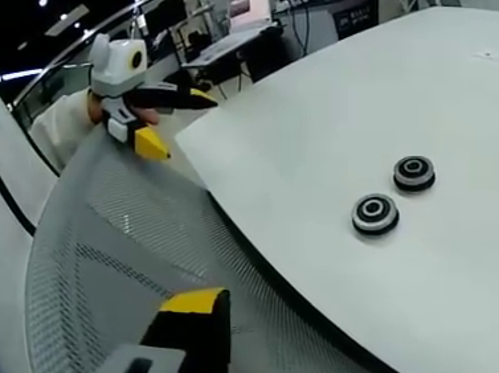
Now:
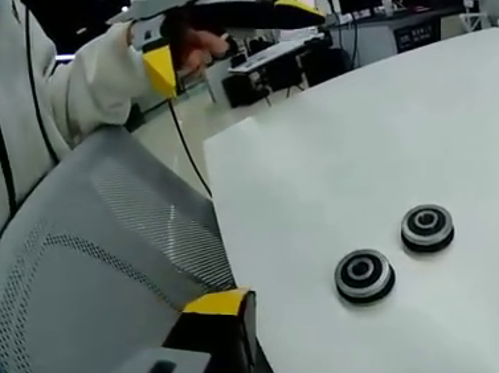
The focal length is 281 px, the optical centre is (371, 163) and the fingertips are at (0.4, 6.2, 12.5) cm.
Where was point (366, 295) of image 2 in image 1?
[379, 227]
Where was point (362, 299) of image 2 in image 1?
[375, 231]
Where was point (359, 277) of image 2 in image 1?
[372, 214]
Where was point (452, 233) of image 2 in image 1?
[433, 176]
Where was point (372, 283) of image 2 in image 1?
[383, 218]
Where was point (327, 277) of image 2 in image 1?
[343, 217]
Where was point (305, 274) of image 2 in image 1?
[320, 223]
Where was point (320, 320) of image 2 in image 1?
[346, 255]
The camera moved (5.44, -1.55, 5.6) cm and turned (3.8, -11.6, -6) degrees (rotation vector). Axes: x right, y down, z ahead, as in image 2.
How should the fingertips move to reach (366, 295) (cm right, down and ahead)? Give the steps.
Match in image 1: (379, 227)
Lens distortion: significant, but it mostly cancels in the depth
Corrected for the turn = (379, 227) rotated by (-3.8, 11.6, 6) degrees = (430, 252)
Disparity in x = 430 − 366 = 64 px
Pixels from centre = 430 − 371 = 59 px
Depth = (focal length × move right − pixels from centre × move ahead) / disparity = (281 × 5.44 − 59 × 5.6) / 64 = (1528.64 − 330.4) / 64 = 1198.24 / 64 = 18.7 cm
Right of the camera ≈ -0.4 cm
Down from the camera ≈ 9.5 cm
From the fingertips = (right, down, depth) − fingertips = (-0.4, 9.5, 18.7) − (0.4, 6.2, 12.5) = (-0.8, 3.3, 6.2) cm
Is that point where the fingertips would close? no
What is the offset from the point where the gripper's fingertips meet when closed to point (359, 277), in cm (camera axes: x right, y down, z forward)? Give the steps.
Match in image 1: (372, 214)
Lens distortion: small
Corrected for the turn = (372, 214) rotated by (-3.8, 11.6, 6) degrees = (423, 238)
Disparity in x = 423 − 359 = 64 px
Pixels from centre = 423 − 371 = 52 px
Depth = (focal length × move right − pixels from centre × move ahead) / disparity = (281 × 5.44 − 52 × 5.6) / 64 = (1528.64 − 291.2) / 64 = 1237.44 / 64 = 19.3 cm
Right of the camera ≈ -0.9 cm
Down from the camera ≈ 8.3 cm
From the fingertips = (right, down, depth) − fingertips = (-0.9, 8.3, 19.3) − (0.4, 6.2, 12.5) = (-1.3, 2.1, 6.8) cm
Is that point where the fingertips would close? no
